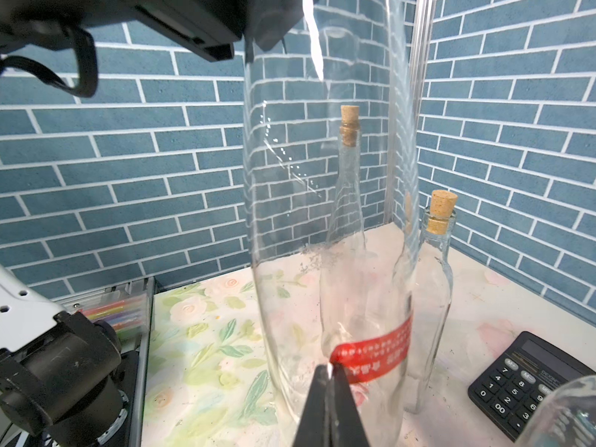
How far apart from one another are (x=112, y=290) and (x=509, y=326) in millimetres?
792

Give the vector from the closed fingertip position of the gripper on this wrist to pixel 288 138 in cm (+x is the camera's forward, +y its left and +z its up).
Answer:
(0.1, 1.4, 8.3)

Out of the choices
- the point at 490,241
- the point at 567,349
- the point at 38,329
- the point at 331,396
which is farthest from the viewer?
the point at 490,241

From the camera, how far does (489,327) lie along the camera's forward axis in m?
0.420

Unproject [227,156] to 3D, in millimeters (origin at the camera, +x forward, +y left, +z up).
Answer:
(575, 149, 135)

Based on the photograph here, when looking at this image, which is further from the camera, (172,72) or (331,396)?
(172,72)

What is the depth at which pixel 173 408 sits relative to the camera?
13.86 inches

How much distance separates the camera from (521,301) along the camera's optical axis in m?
0.463

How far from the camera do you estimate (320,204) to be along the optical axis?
10.3 cm

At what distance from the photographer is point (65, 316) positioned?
0.283 meters

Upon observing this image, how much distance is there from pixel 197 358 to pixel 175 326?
92 mm

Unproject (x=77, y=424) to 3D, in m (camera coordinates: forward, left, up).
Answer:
(0.296, 0.240, -0.206)

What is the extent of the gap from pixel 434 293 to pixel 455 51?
616mm

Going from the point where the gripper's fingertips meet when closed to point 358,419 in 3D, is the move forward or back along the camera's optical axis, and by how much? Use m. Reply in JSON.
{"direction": "back", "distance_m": 0.028}

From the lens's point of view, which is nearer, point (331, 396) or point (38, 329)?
point (331, 396)

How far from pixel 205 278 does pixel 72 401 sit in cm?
39.3

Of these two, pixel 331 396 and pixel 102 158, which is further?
pixel 102 158

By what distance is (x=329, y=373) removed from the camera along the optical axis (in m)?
0.085

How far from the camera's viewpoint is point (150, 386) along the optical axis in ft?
1.253

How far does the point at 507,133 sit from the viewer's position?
50.7cm

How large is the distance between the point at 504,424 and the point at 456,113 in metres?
0.609

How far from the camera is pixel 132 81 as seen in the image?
1.552 ft

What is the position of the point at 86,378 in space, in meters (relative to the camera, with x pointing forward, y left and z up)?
(0.275, 0.214, -0.148)

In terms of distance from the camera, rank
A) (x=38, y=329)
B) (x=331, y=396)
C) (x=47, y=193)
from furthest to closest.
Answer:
(x=47, y=193) > (x=38, y=329) > (x=331, y=396)

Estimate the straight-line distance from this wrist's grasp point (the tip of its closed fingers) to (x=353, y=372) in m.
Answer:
0.016

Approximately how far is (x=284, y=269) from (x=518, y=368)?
42.7 cm

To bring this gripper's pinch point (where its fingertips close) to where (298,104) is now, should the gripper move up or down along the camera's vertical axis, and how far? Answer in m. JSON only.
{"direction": "up", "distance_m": 0.093}
